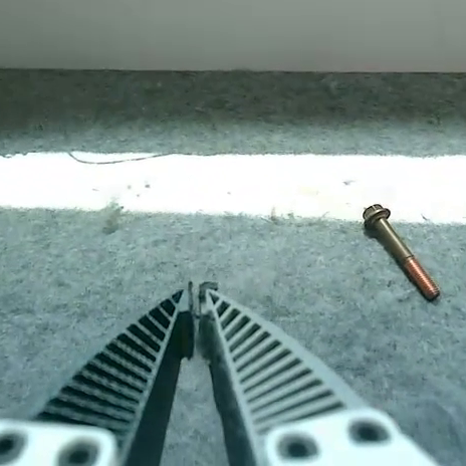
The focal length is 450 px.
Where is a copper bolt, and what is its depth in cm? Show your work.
Pixel: (375, 215)
Edge pixels: (367, 207), (439, 291)
Span in the image = sqrt((439 - 367)**2 + (291 - 207)**2) = 111 px
Real span ~ 7.2 cm
Depth = focal length * real span / span in the image = 450 * 7.2 / 111 = 29.2 cm
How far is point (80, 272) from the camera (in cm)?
29.7
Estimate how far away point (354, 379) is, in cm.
25.1
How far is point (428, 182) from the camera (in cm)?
36.4
